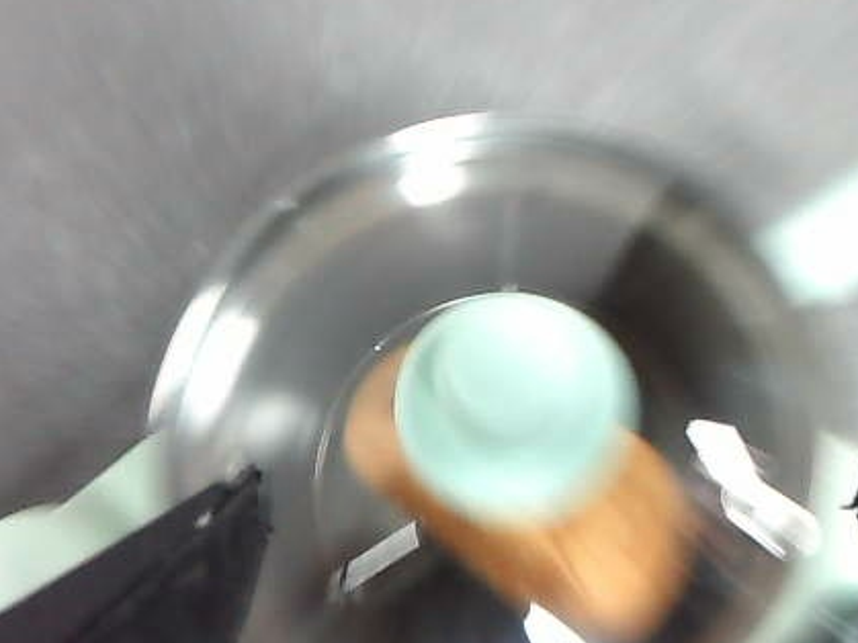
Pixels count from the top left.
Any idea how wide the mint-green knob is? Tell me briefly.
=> I'd say 4.8 centimetres.
